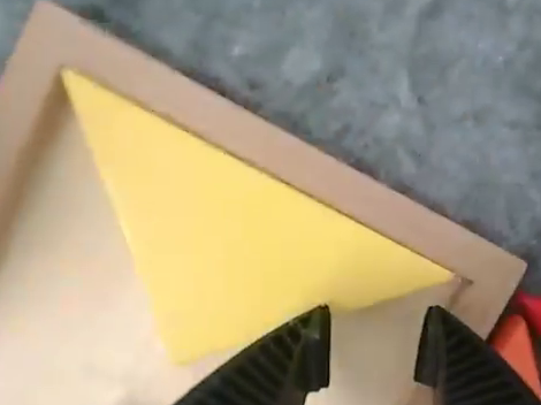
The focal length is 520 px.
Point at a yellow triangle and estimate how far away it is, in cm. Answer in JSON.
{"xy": [229, 242], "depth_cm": 11.6}
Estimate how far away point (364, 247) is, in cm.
11.7
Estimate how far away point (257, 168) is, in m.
0.11
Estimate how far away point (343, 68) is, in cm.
11.9
